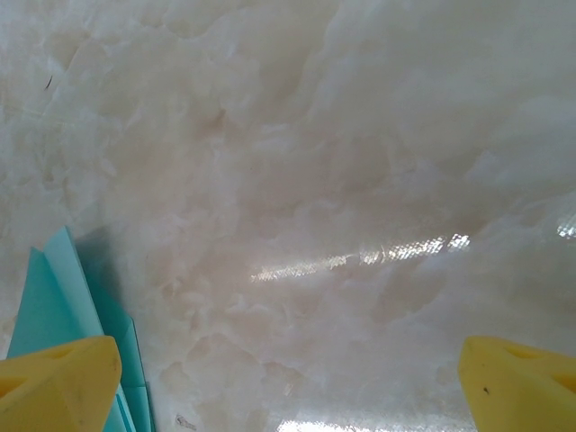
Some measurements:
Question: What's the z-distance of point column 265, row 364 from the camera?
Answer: 15.5 centimetres.

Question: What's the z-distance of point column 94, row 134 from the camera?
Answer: 21.3 centimetres.

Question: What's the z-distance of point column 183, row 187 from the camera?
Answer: 17.9 centimetres.

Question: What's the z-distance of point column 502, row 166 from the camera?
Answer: 11.3 centimetres.

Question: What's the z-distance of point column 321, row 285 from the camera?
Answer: 14.3 centimetres.

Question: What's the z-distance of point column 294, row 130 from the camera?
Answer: 14.9 centimetres.

